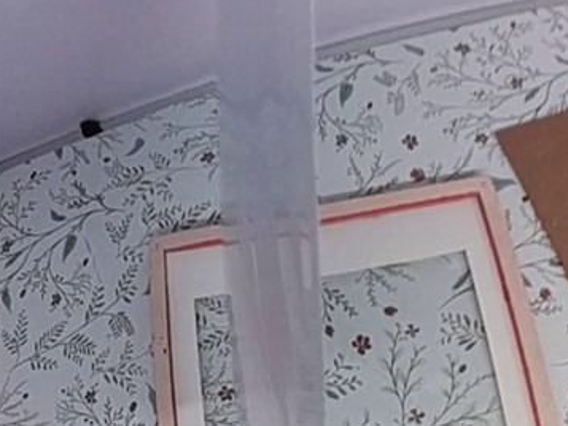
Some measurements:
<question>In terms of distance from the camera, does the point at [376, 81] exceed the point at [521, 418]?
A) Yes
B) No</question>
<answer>A</answer>
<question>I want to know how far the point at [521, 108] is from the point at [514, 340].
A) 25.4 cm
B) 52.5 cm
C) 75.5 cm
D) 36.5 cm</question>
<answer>A</answer>
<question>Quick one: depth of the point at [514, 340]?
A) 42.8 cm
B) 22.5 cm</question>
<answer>A</answer>
